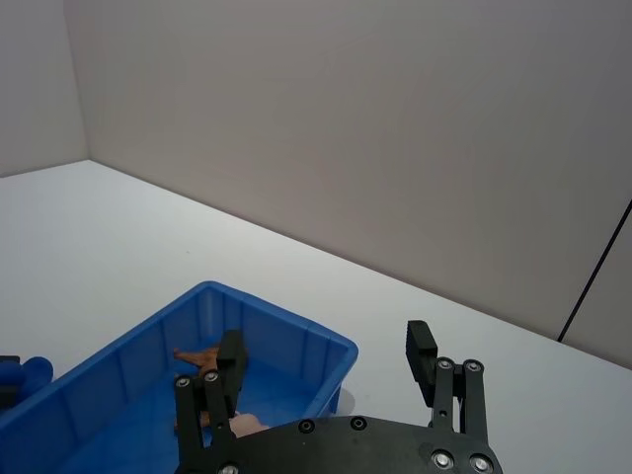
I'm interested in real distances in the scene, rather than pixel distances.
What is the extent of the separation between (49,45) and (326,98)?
0.609 metres

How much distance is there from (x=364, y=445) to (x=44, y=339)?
440 mm

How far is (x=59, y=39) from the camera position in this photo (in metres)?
0.768

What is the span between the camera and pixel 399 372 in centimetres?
42.0

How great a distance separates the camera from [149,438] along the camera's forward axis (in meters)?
0.324

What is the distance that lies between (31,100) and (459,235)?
33.06 inches

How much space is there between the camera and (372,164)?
1.774 ft

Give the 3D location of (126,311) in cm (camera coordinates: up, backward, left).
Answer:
(-8.9, -46.6, 22.5)

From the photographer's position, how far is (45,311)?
45.5 centimetres

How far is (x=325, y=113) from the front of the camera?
21.65 inches

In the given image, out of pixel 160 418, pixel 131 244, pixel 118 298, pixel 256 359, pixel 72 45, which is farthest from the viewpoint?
pixel 72 45

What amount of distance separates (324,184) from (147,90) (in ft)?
1.302

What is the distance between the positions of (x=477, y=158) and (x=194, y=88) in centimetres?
47.1

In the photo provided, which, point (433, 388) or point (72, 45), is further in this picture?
point (72, 45)

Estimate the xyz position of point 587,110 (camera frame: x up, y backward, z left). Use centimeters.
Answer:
(13.1, -39.6, -28.0)

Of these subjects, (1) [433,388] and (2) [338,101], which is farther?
(2) [338,101]

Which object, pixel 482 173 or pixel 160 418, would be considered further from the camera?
pixel 482 173

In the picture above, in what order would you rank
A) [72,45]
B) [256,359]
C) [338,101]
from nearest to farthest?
[256,359]
[338,101]
[72,45]

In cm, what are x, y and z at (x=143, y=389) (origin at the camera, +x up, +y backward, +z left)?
(-14.1, -35.9, 15.8)

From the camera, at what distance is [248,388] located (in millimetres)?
377

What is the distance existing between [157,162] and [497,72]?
626mm

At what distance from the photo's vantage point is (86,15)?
0.727 m

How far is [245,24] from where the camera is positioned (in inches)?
22.18
